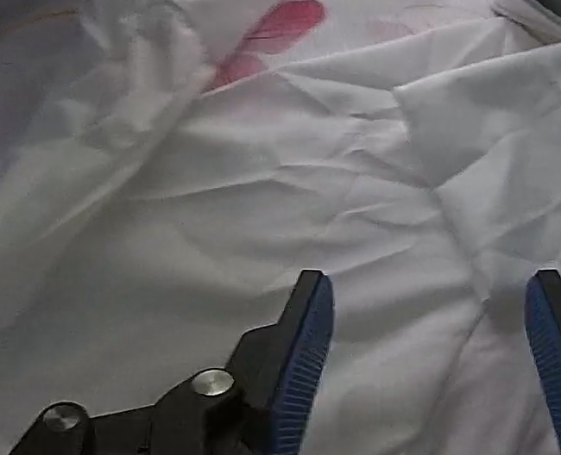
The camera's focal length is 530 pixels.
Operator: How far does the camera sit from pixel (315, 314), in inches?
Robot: 4.3 in
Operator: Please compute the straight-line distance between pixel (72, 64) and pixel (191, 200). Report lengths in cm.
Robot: 9.2 cm
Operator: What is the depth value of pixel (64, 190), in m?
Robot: 0.159 m
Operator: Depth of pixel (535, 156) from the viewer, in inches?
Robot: 6.5 in
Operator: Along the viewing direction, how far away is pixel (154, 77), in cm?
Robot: 18.2 cm
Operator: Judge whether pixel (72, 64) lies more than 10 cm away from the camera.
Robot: Yep
